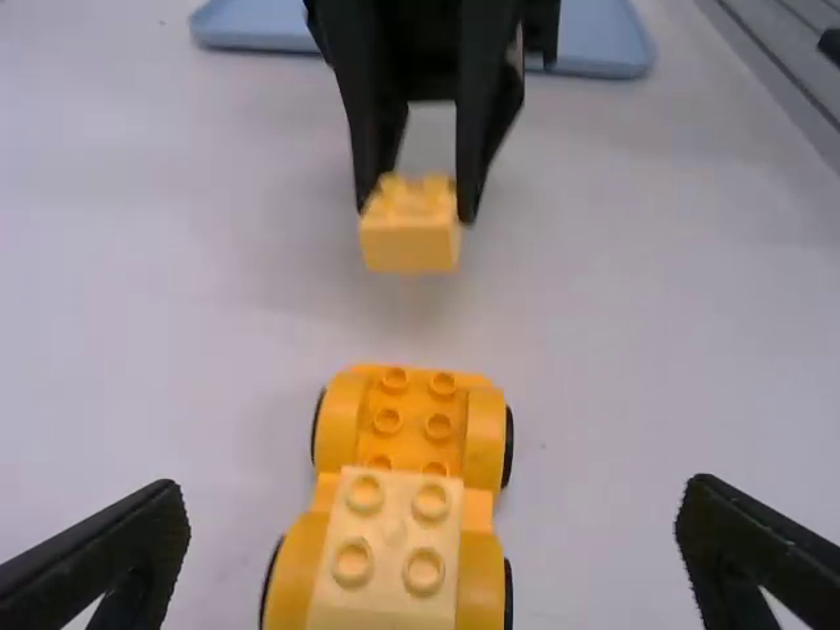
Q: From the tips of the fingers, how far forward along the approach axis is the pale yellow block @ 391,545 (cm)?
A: about 1.5 centimetres
